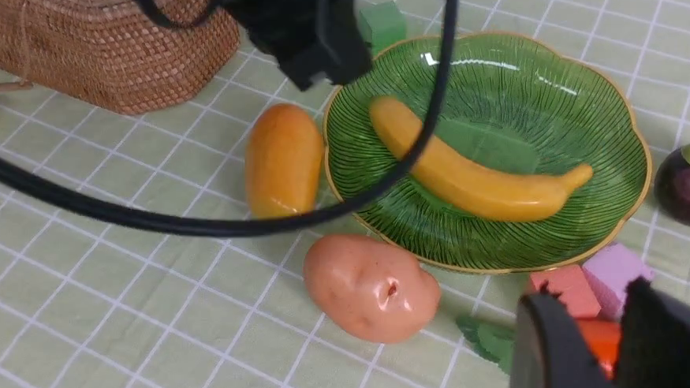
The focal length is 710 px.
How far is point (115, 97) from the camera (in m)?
0.635
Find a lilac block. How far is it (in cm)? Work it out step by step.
Location: (616, 266)
Edges: (597, 296), (633, 252)
Apparent span = √((633 - 597)² + (296 - 252)²) = 57 px
Physical span ≈ 4.0 cm
Depth = focal length · physical span / apparent span = 710 · 4.0 / 57 = 49.8 cm
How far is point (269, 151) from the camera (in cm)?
55.2
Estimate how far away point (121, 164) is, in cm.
62.3
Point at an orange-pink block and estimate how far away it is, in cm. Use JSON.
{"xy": [567, 282], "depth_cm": 48.3}
